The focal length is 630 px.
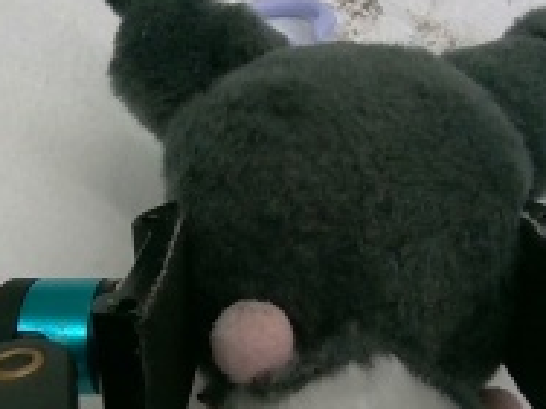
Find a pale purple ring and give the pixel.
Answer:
[291, 15]

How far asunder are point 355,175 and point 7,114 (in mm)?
109

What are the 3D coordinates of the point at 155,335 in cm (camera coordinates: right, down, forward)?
(-1.3, 1.5, 7.1)

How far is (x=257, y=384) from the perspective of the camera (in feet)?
0.235

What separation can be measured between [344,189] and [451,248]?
0.015m

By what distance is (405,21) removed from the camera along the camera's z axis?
0.520 feet

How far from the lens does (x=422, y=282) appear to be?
73 millimetres

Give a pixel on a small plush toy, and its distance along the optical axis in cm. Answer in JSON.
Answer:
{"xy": [349, 210], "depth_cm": 7.2}

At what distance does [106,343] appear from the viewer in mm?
70

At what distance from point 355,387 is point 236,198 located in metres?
0.026

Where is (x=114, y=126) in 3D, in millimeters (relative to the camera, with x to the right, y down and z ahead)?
(-37, -18, 148)

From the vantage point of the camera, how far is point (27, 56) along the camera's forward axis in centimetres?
15.8

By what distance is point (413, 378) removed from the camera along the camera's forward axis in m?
0.070

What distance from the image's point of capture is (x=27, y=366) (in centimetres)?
6.5

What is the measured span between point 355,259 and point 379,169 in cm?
1.1

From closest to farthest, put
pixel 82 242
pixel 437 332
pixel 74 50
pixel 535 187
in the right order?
pixel 437 332, pixel 535 187, pixel 82 242, pixel 74 50

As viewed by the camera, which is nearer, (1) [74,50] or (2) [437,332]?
(2) [437,332]

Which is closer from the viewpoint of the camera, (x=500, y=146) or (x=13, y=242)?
(x=500, y=146)

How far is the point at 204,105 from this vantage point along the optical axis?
0.269 feet
